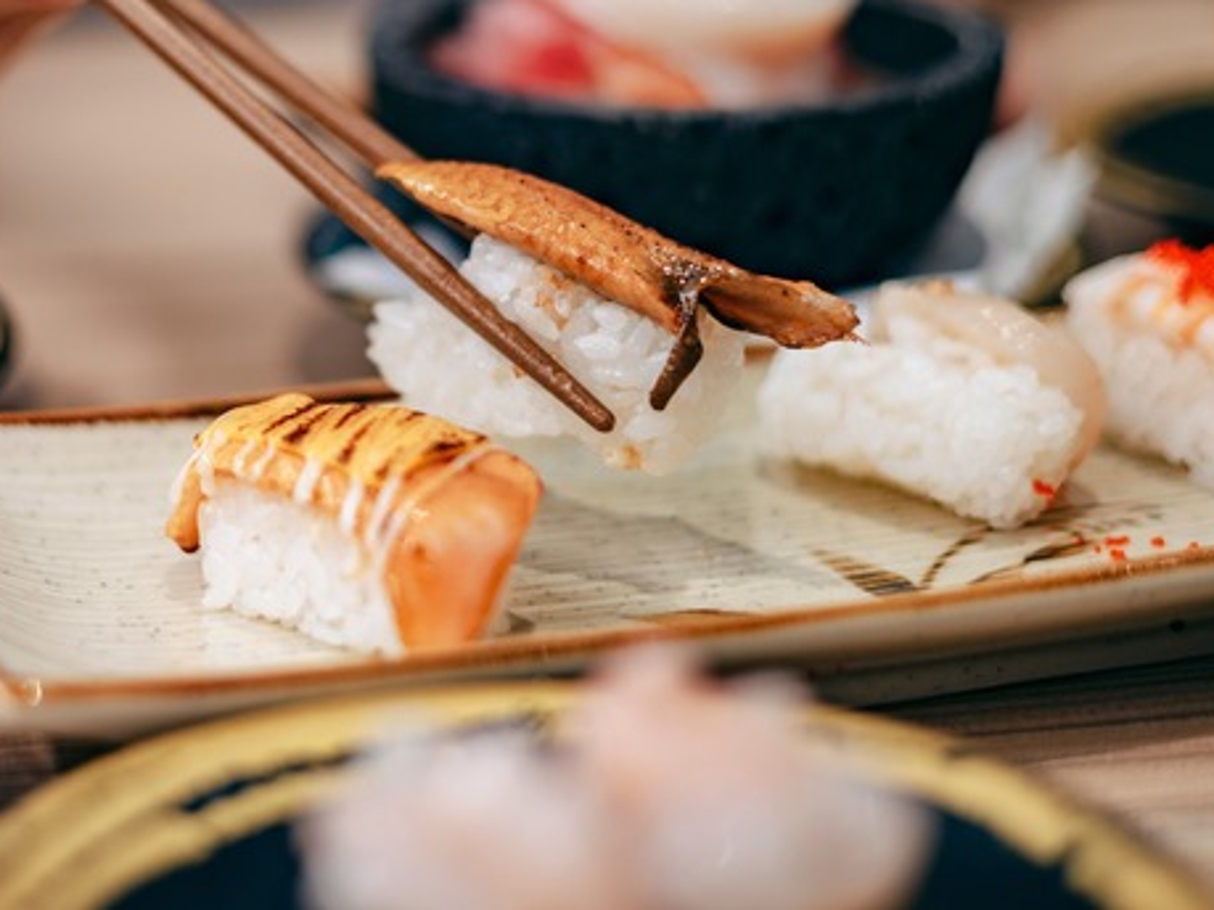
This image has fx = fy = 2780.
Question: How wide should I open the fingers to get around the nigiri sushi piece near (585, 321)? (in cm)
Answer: 3.8

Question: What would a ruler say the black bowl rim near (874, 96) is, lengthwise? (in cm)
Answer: 12.9

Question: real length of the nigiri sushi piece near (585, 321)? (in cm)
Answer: 7.7

